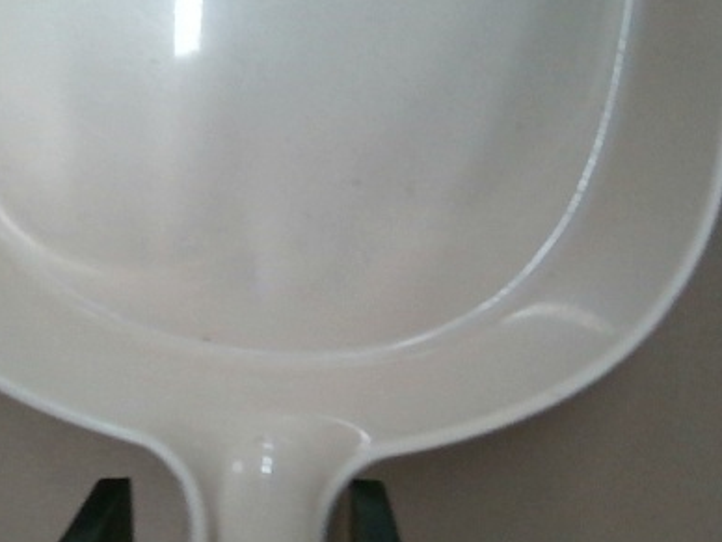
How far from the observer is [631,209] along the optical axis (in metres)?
0.21

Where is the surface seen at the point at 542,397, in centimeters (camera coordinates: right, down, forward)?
(4.3, 3.1, 18.0)

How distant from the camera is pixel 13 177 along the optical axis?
0.670 ft

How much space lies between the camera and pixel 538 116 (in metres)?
0.22

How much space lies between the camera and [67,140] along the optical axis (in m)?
0.21

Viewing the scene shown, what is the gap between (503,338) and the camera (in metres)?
0.21

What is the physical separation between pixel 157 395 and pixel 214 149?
2.96 inches

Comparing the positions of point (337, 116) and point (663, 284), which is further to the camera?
point (337, 116)

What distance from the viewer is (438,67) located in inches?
8.66

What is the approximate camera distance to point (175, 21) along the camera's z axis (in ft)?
0.69

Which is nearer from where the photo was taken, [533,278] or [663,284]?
[663,284]

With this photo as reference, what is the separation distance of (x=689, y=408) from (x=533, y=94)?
105 mm

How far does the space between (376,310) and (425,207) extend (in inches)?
1.33

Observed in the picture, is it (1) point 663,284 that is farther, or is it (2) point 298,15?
(2) point 298,15

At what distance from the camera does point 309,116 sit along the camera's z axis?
21.5 centimetres

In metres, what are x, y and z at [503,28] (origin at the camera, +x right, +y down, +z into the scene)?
(0.042, -0.073, 0.222)

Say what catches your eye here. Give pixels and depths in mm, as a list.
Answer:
- dustpan [278,172]: 214 mm

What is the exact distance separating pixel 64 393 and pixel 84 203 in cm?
6.5
